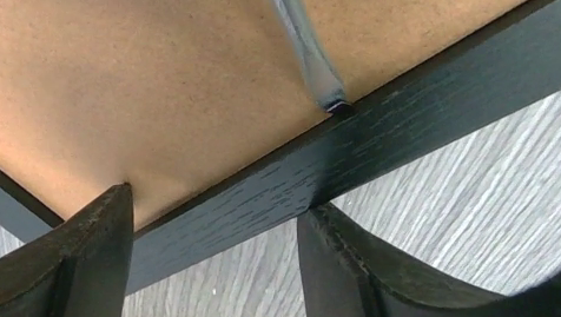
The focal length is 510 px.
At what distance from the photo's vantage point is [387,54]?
0.362ft

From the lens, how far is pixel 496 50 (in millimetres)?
105

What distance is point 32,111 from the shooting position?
0.131 metres

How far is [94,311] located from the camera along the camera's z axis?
0.094m

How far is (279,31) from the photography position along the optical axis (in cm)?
10.9

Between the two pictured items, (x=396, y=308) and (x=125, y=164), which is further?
(x=125, y=164)

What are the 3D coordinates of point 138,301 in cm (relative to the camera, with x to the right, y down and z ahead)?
(-6.2, 6.2, 21.9)

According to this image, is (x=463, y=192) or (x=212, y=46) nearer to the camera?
(x=212, y=46)

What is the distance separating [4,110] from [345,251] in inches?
3.94

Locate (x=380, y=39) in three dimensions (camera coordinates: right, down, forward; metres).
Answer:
(0.020, -0.025, 0.108)

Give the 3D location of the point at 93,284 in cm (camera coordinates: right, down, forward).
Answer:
(-3.5, 2.4, 9.4)

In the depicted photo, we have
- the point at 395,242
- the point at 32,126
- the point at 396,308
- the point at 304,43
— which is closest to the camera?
the point at 396,308

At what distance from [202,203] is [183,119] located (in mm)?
27

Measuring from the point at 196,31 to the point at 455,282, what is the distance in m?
0.071

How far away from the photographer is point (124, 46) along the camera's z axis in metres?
0.115

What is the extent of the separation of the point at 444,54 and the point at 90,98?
8.5cm

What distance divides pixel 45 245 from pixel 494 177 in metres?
0.118

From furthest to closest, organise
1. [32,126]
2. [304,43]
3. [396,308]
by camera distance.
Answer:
[32,126]
[304,43]
[396,308]

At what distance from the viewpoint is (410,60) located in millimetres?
111

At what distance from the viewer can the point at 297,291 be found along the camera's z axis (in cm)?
19.7

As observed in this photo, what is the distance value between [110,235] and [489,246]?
0.116m

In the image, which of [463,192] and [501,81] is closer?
[501,81]

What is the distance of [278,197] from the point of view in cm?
13.7
